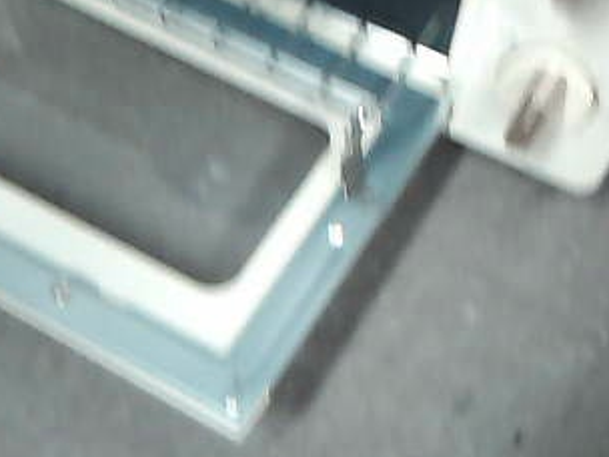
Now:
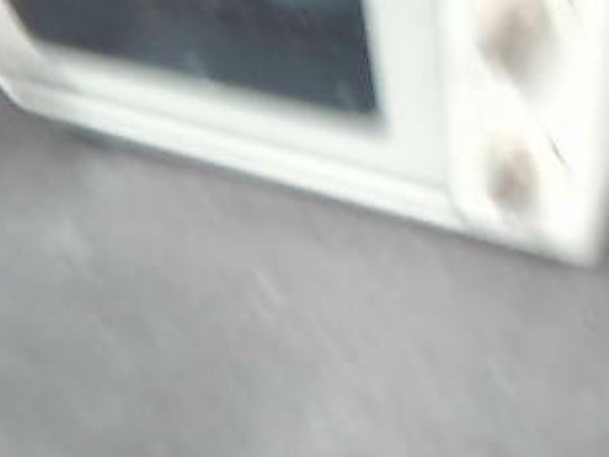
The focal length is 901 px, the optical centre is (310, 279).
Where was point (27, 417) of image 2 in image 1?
out of view
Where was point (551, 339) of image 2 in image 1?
[530, 272]
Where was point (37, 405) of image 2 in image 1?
out of view
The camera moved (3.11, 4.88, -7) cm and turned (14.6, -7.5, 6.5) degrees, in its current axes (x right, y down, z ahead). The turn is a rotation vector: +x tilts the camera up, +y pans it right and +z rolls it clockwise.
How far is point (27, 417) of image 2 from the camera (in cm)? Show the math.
In image 1: out of view, so can't triangulate
Estimated depth ≈ 44.0 cm
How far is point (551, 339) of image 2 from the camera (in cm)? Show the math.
In image 1: (530, 272)
Lens distortion: small
Without the rotation = (530, 272) rotated by (-14.6, 7.5, -6.5) degrees = (680, 477)
Disparity in y = 477 - 339 = 138 px
Pixels from centre = 477 - 279 = 198 px
Depth = (focal length * move down - pixels from centre * move ahead) / disparity = (901 * 4.88 - 198 * (-7)) / 138 = (4396.88 - (-1386)) / 138 = 5782.88 / 138 = 41.9 cm
